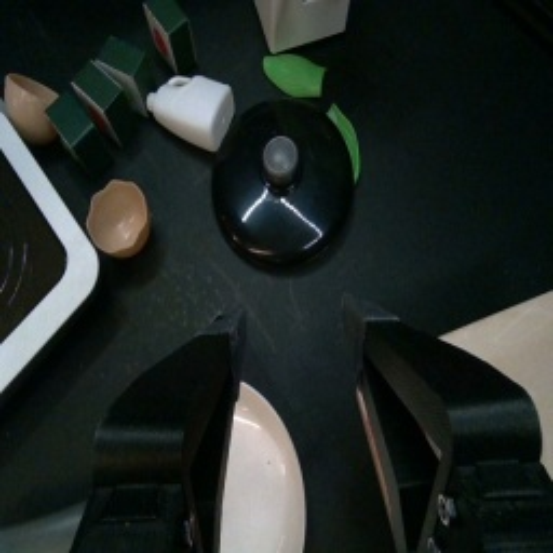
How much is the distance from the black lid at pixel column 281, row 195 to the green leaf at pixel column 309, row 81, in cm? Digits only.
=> 9.4
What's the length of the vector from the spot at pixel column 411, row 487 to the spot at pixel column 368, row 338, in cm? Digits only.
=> 3.6
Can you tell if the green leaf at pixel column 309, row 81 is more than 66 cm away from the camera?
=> No
